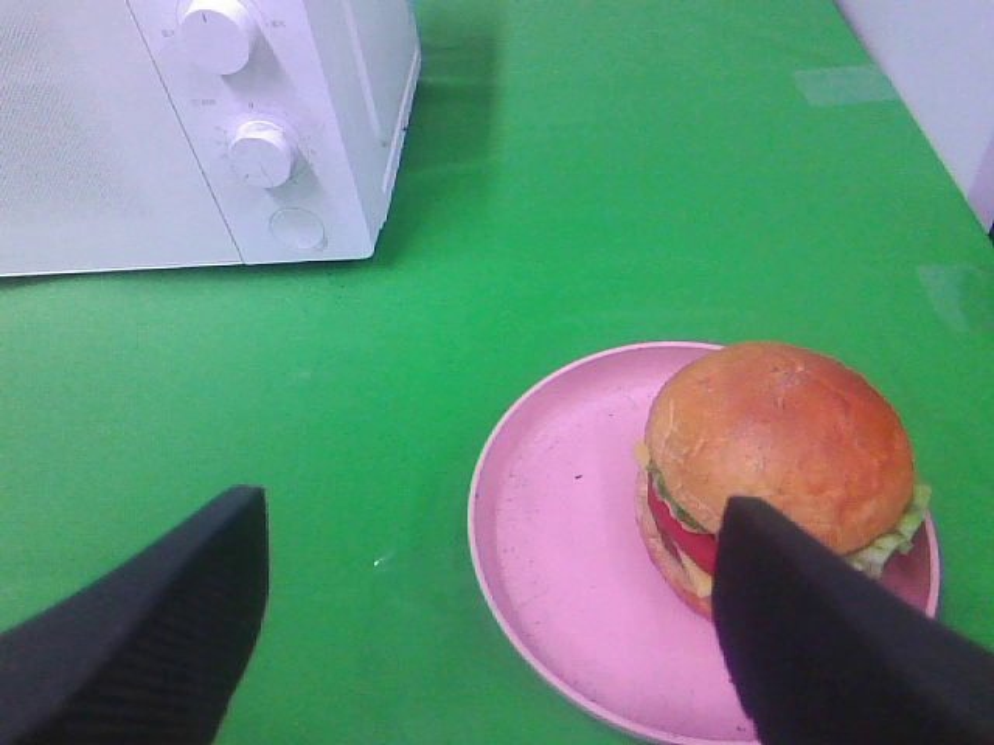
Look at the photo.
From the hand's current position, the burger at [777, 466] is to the right.
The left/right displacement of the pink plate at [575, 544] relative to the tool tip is 4.2cm to the right.
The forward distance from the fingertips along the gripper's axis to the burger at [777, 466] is 13.5cm.
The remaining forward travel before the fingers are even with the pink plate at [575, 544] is 21.7cm.
